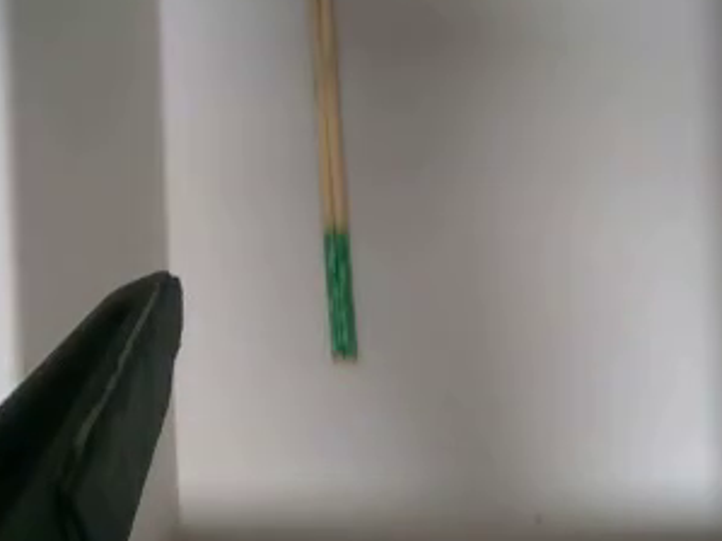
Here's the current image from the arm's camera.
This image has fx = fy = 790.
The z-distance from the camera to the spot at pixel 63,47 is 0.40 metres.
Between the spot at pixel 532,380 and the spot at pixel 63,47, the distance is 0.29 metres.
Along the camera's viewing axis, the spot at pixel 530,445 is 0.42 metres out.
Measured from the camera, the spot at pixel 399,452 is 0.44 metres away.
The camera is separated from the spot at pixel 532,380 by 0.42 metres.
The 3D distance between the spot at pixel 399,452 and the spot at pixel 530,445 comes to 0.07 metres.
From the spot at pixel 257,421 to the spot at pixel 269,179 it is 0.14 metres.
